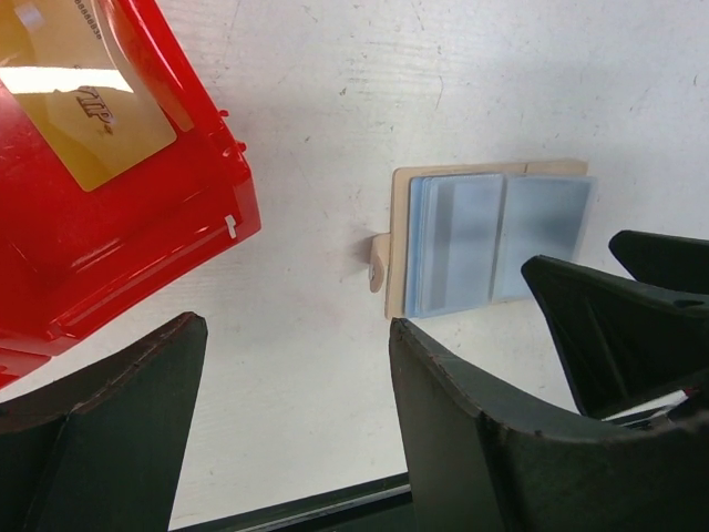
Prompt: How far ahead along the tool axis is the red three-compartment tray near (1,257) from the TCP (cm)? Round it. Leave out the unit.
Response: 6

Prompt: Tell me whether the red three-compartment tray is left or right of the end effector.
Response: left

